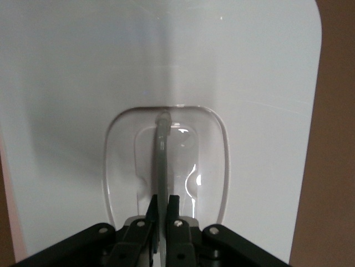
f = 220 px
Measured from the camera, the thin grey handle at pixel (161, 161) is 17.3 cm away.
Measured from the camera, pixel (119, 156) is 20.1 cm away.
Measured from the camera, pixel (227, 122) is 19.6 cm away.
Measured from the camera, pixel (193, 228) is 12.2 cm away.
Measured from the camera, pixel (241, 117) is 19.4 cm away.
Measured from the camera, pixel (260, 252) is 9.5 cm away.
